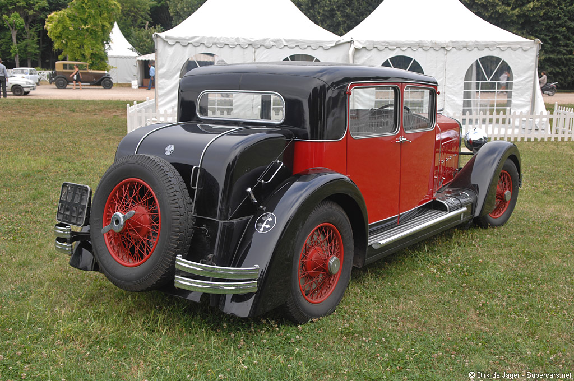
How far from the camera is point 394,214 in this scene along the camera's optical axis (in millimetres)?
4656

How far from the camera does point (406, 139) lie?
4.62 meters

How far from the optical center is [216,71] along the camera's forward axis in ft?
14.1

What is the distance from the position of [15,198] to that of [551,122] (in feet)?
50.0

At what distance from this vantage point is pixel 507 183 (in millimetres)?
6125

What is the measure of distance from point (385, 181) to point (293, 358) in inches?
74.4

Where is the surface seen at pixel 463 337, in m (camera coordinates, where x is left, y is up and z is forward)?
(-1.21, -1.01, 3.46)

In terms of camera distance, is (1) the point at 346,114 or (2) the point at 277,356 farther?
(1) the point at 346,114

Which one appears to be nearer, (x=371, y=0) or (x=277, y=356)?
(x=277, y=356)

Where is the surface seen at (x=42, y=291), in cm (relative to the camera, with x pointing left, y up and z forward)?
(194, -80, 399)

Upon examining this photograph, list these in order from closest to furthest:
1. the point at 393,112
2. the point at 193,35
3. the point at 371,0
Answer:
the point at 393,112 < the point at 193,35 < the point at 371,0

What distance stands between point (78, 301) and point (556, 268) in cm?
417

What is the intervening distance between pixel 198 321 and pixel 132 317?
0.49 m

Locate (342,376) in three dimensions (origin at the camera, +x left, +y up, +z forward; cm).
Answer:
(-33, -111, 300)

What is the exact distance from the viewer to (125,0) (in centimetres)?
4881

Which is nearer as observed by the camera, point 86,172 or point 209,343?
point 209,343

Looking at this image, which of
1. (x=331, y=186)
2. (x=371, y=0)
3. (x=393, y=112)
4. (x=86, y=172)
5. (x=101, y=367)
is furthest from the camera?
(x=371, y=0)

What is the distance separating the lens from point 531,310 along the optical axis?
384cm

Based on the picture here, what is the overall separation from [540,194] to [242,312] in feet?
19.8

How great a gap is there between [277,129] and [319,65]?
2.25ft

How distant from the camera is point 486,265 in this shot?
15.5 feet

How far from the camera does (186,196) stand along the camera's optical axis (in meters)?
3.17

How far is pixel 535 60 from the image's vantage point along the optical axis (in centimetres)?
1393
